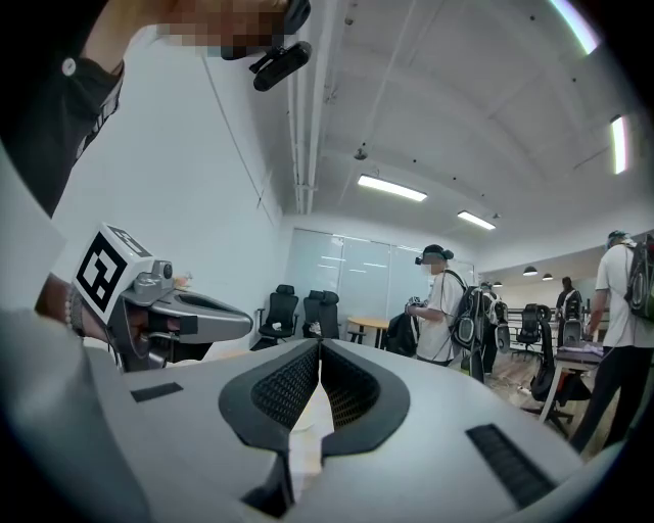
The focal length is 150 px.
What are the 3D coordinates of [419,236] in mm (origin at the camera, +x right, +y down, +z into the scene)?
(2194, -577, 3234)

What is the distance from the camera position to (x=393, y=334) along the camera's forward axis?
1.314m

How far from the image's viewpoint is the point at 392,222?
3213 millimetres

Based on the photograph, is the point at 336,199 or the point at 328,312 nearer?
the point at 328,312

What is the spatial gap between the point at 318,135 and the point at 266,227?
1.366 meters

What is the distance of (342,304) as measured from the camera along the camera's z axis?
285.5cm

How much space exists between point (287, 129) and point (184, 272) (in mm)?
2258

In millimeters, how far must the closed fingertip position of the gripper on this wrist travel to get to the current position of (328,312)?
1792

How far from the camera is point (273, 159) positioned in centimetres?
178.9

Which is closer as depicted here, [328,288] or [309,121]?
[309,121]

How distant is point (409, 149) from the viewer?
6.901 feet

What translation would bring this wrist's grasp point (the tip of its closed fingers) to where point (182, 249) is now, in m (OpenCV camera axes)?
(-0.796, -0.119, 0.588)

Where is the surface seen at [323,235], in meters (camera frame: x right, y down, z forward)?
(-0.022, -0.510, 3.009)

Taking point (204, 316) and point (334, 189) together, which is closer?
point (204, 316)

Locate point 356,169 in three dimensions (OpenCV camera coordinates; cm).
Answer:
(57.9, -169.4, 256.4)

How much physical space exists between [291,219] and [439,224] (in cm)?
359.7

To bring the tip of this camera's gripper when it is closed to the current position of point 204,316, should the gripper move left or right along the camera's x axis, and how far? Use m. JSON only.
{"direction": "left", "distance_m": 0.104}

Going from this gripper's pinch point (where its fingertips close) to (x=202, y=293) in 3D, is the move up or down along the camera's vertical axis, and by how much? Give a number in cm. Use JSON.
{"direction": "down", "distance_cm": 17.7}

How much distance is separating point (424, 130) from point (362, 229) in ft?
6.836

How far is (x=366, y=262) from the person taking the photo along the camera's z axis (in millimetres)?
3025

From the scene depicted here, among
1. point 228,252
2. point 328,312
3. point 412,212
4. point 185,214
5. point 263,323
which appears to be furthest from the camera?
point 412,212

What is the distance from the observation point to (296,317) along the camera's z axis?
223.4 cm

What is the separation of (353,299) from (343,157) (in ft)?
8.406

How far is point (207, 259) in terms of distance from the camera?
955 millimetres

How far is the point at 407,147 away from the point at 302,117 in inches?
75.71

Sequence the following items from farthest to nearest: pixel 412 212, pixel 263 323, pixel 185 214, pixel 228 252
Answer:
pixel 412 212
pixel 263 323
pixel 228 252
pixel 185 214

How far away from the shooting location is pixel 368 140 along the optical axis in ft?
6.775
